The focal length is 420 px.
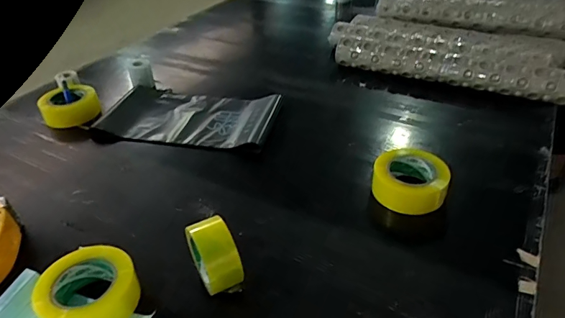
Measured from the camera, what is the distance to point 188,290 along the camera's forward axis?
592mm

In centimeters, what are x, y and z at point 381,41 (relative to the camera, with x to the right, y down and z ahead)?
(33.7, -40.0, 143.5)

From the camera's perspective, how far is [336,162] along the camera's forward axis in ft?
2.806

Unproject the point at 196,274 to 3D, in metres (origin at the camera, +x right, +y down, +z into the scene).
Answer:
(-0.125, 0.168, 0.612)

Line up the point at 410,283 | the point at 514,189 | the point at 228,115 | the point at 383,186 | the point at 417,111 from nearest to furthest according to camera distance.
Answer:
the point at 410,283 → the point at 383,186 → the point at 514,189 → the point at 228,115 → the point at 417,111

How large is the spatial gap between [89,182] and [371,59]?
0.852m

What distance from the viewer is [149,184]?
785 mm

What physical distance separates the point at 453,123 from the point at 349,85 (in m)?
0.298

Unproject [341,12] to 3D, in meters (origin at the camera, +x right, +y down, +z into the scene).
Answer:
(0.246, -0.613, 1.767)

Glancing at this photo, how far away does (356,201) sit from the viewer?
762 mm

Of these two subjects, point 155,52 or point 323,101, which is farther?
point 155,52

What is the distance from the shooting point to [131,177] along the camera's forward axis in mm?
801

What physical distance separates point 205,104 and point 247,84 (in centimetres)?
28.0

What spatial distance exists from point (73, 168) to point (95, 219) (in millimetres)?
174

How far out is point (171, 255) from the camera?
648mm

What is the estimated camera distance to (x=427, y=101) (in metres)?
1.206

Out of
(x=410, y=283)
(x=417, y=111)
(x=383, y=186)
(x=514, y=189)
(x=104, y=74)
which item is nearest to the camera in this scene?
(x=410, y=283)

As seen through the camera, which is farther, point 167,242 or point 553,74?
point 553,74

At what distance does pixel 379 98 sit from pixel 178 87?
1.879 feet

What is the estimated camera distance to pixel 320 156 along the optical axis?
86.7 centimetres

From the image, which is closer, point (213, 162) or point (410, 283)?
point (410, 283)

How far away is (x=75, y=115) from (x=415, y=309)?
82.5 centimetres

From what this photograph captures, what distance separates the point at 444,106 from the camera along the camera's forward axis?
1192 millimetres
